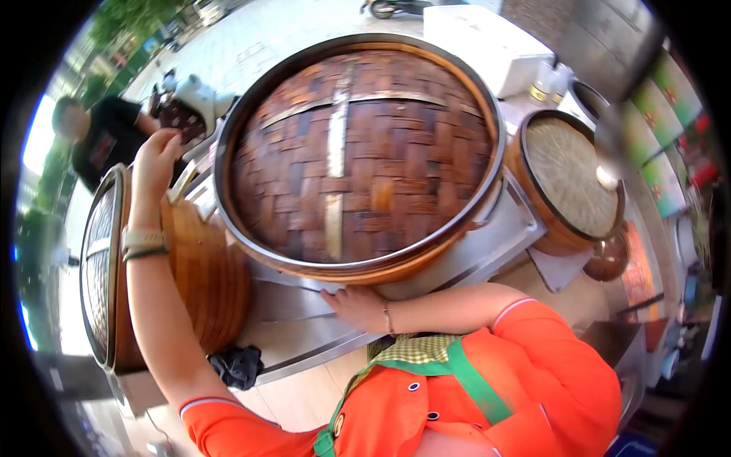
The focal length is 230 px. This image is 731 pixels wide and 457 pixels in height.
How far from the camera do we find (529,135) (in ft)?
1.609

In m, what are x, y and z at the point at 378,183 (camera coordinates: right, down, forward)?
(0.006, -0.056, 0.245)

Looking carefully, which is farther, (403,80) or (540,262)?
(540,262)

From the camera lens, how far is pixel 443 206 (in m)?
0.245

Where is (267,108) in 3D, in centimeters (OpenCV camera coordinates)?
(-16.6, -20.4, 30.3)

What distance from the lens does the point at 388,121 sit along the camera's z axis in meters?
0.248

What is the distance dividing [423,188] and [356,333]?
0.338 m

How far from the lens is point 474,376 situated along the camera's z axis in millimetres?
176

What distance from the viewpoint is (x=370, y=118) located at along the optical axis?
250mm

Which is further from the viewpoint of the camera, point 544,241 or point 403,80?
point 544,241

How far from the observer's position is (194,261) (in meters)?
0.335

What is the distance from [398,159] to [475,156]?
0.319 ft

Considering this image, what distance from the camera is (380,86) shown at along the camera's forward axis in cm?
26.0

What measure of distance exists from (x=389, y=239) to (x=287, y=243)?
0.391ft

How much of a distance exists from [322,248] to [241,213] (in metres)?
0.138

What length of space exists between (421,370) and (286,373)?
15.00 inches

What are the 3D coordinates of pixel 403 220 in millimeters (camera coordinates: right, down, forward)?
(33, -17, 244)

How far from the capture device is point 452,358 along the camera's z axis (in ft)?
0.695

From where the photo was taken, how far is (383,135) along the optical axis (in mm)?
247

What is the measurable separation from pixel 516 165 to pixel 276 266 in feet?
1.913
